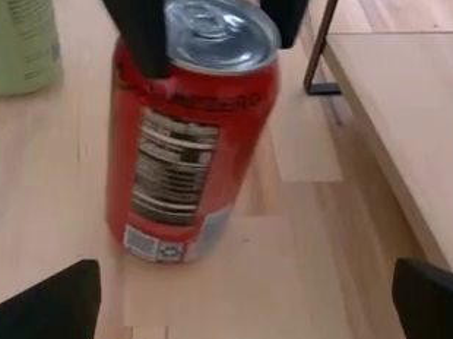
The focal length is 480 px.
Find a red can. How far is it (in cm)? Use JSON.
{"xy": [187, 117], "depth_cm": 16.5}
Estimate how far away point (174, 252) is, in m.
0.229
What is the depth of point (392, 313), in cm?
24.4
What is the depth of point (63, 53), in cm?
35.0
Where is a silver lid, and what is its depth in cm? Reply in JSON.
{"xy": [222, 35], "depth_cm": 17.0}
